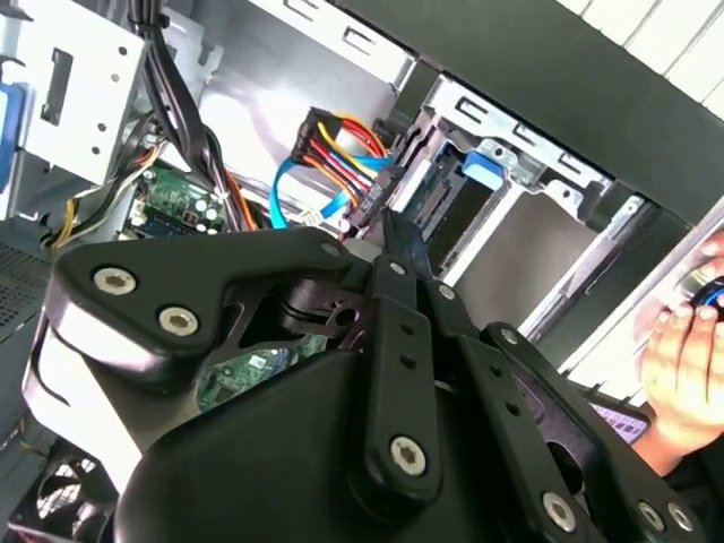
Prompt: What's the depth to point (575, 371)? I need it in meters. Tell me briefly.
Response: From the lens, point (575, 371) is about 0.438 metres away.

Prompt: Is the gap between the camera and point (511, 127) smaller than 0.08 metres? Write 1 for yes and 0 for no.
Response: 0

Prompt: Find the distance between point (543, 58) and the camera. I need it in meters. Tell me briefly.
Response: Point (543, 58) appears at a camera distance of 0.151 metres.

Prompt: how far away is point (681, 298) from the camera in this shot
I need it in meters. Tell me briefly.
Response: Looking through the camera, point (681, 298) is about 0.393 metres away.

